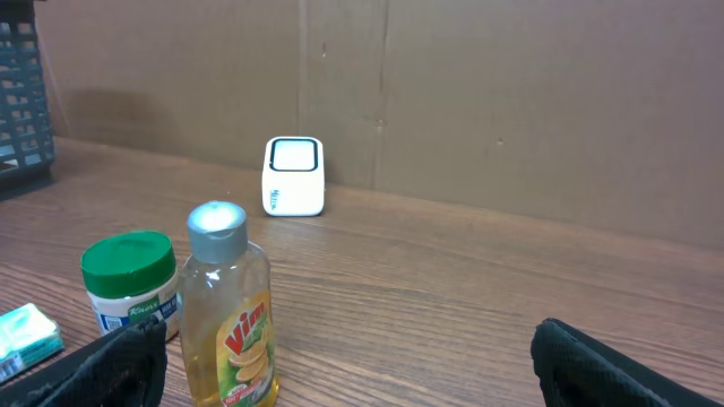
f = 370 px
[request] How far do the fingertips need to slide left or right to match up with the bottle seen at (227,329) in metres?
[reply] From here, 0.078 m to the left.
[request] gripper to the green packet: go left or go right?
[reply] It's left for the green packet.
[request] How far is the green packet in front of your fingers, counting only the gripper's forward direction in metres?
[reply] The green packet: 0.141 m.
[request] How far does the arm still need to advance before the fingertips are even with the bottle seen at (227,329) in metres?
[reply] 0.093 m more.
